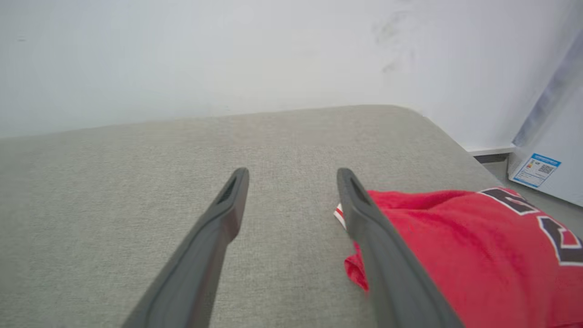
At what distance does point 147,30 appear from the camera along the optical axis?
1.547 ft

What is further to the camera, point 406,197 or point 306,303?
point 406,197

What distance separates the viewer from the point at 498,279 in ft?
0.47

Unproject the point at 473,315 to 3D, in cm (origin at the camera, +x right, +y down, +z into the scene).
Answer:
(11.6, 9.8, 13.3)

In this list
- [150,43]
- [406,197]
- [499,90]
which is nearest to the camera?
[406,197]

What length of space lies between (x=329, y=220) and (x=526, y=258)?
149 mm

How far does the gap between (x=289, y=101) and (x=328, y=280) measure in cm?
48.9

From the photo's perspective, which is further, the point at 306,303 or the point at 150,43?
the point at 150,43

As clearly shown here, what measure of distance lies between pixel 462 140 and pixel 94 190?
94.4 centimetres

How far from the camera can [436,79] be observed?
58.9 centimetres

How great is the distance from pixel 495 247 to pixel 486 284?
3.0 cm

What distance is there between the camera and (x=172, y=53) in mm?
504

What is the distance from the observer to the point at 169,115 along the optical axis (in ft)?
1.94

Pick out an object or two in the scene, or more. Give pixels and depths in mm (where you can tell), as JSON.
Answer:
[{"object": "blue label", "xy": [534, 170]}, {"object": "red jersey garment", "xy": [446, 246], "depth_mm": 164}]

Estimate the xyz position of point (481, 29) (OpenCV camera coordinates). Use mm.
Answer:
(465, -321, 519)

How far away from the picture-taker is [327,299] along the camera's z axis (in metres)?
0.17

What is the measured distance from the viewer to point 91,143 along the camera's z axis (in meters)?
0.37

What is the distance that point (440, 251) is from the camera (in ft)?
0.53
